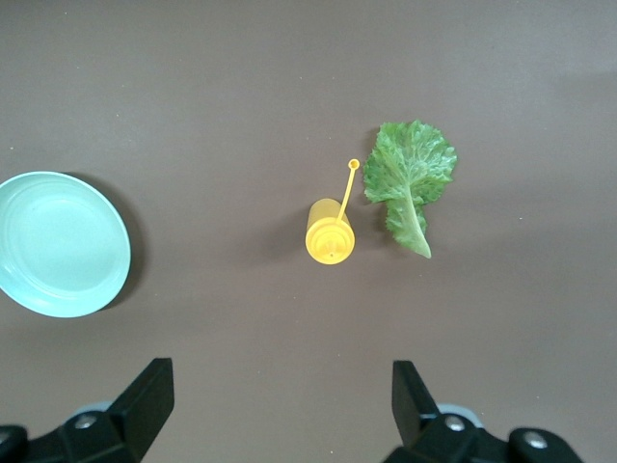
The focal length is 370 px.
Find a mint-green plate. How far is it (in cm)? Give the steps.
Pixel: (65, 246)
Edge pixels: (65, 175), (65, 316)
Span in the image = 316 − 175 = 141 px
True span ≈ 19.5 cm
Depth = focal length × true span ÷ span in the image = 370 × 19.5 ÷ 141 = 51.2 cm
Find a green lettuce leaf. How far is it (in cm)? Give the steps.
Pixel: (410, 164)
Edge pixels: (391, 231), (422, 123)
Span in the image = √((422 − 391)² + (231 − 123)²) = 112 px
True span ≈ 14.1 cm
Depth = focal length × true span ÷ span in the image = 370 × 14.1 ÷ 112 = 46.6 cm
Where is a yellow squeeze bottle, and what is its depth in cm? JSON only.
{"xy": [331, 240], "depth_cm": 35.0}
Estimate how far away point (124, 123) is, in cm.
47.4
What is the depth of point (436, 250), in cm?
50.6
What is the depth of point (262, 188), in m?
0.49
